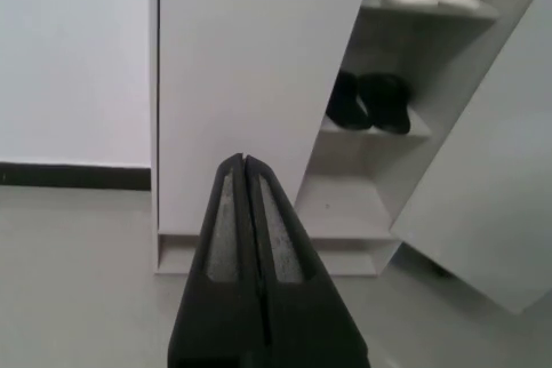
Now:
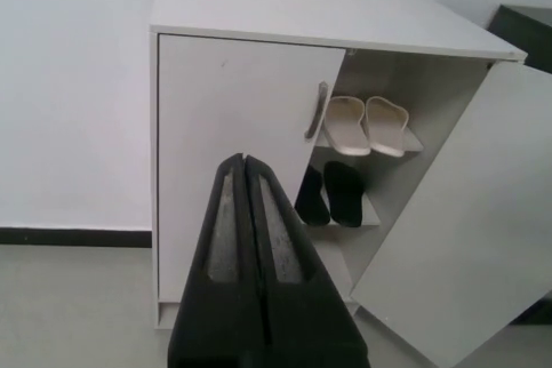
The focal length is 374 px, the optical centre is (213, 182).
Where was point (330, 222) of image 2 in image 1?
[371, 129]
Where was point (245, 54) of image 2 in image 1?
out of view
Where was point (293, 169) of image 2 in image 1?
[339, 14]
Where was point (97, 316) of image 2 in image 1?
[85, 260]
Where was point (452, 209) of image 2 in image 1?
[544, 82]
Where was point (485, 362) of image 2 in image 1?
[550, 320]
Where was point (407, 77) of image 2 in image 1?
out of view
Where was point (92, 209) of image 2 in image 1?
[80, 138]
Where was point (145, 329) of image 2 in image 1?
[142, 276]
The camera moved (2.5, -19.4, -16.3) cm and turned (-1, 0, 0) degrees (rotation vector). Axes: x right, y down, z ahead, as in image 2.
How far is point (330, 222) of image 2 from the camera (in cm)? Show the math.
Same point in image 1: (371, 129)
Lens distortion: small
Without the rotation = (371, 129) rotated by (1, 0, 0) degrees = (371, 122)
Shift in y = 122 - 222 = -100 px
Pixels from centre = 122 - 182 = -60 px
Depth = (focal length × move down - pixels from centre × move ahead) / shift = (374 × (-19.4) - (-60) × (-16.3)) / (-100) = (-7255.6 - 978) / (-100) = -8233.6 / (-100) = 82.3 cm
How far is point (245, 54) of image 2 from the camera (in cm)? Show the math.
Same point in image 1: out of view, so can't triangulate
Estimated depth ≈ 47.7 cm
